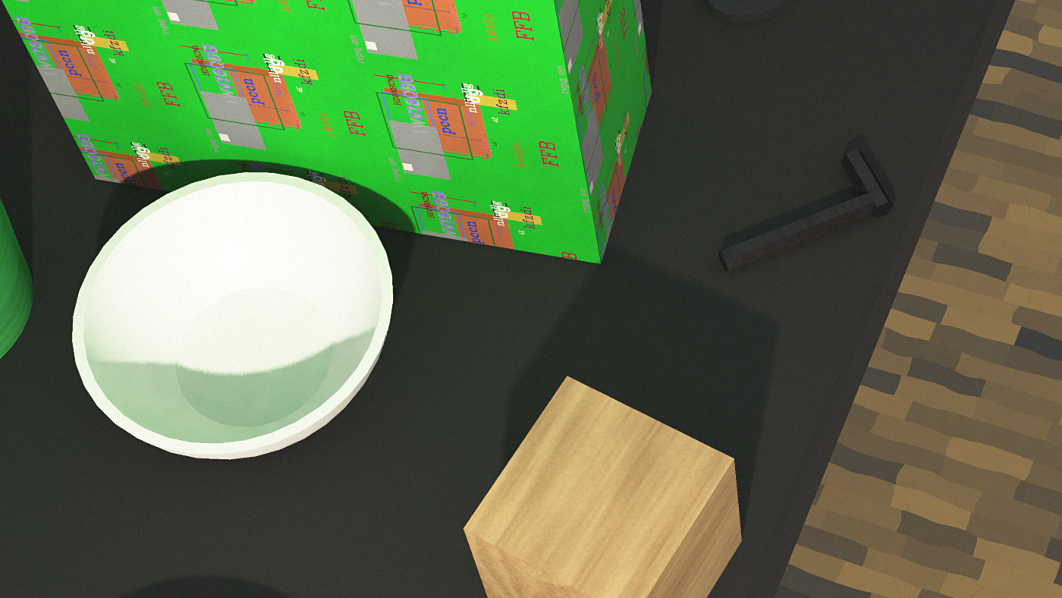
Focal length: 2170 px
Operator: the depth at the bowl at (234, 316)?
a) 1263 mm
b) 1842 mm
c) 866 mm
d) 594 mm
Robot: d) 594 mm
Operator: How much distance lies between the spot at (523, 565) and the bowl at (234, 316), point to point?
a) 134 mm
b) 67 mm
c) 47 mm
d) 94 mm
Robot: a) 134 mm
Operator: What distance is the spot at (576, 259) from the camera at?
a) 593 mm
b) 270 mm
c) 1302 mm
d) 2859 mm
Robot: a) 593 mm
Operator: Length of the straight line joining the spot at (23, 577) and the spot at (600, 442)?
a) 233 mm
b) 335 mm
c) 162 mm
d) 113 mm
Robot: c) 162 mm
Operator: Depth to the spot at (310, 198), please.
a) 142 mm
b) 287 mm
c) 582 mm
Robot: c) 582 mm
